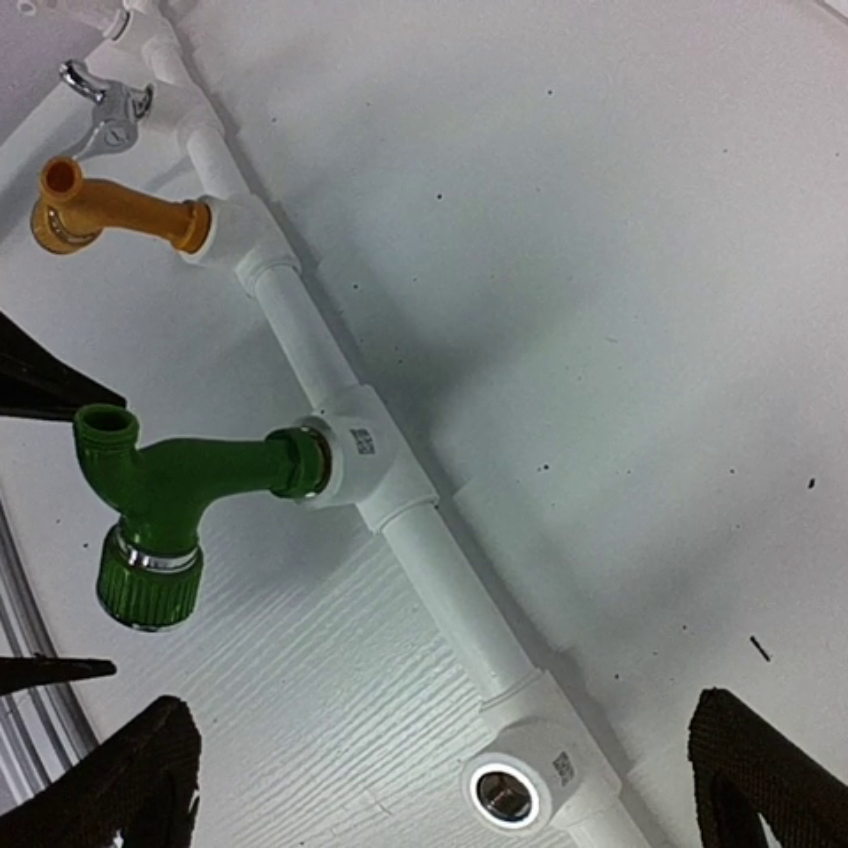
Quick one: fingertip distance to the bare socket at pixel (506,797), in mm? 129 millimeters
